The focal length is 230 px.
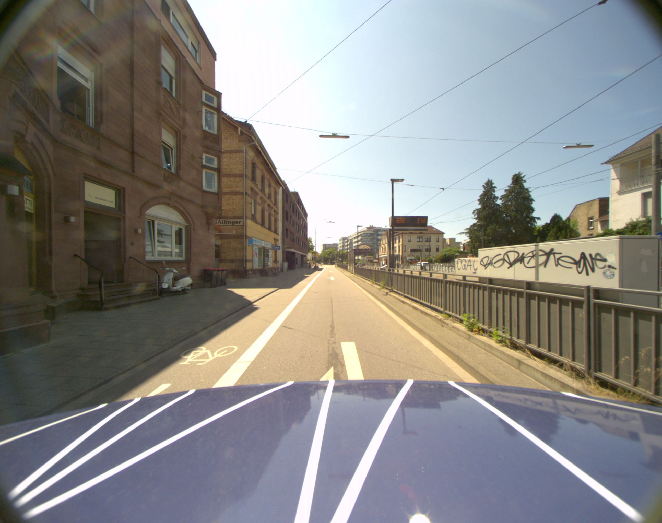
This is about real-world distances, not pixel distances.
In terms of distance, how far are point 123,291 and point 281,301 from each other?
213 inches

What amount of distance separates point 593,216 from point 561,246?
88.6 ft

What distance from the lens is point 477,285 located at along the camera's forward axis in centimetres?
396

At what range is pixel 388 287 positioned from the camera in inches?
391

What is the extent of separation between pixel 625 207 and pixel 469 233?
23.4 m

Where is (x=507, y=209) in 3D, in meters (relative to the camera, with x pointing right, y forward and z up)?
(30.47, 40.40, 9.51)

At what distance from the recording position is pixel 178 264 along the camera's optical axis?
36.2ft

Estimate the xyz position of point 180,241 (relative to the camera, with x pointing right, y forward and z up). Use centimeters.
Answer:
(-760, 1166, 112)

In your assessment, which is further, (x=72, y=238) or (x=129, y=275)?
(x=129, y=275)

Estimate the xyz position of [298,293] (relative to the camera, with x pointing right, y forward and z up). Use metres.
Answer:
(-1.80, 12.32, -1.57)

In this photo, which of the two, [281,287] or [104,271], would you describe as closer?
[104,271]

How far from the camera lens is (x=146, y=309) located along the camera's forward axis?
7.59 metres

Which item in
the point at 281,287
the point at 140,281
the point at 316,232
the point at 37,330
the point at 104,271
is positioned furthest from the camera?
the point at 316,232

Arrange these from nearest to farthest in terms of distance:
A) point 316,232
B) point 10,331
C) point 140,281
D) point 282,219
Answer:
point 10,331 < point 140,281 < point 282,219 < point 316,232

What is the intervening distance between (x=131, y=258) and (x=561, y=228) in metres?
50.2

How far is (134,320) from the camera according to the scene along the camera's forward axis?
20.5 feet

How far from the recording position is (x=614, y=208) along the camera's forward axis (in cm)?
2021

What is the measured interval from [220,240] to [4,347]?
57.7 feet

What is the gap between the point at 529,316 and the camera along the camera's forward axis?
2.88m

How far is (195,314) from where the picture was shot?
23.6 ft

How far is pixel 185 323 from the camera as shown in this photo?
6174 millimetres

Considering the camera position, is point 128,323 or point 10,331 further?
point 128,323

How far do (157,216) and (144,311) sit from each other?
4634 mm
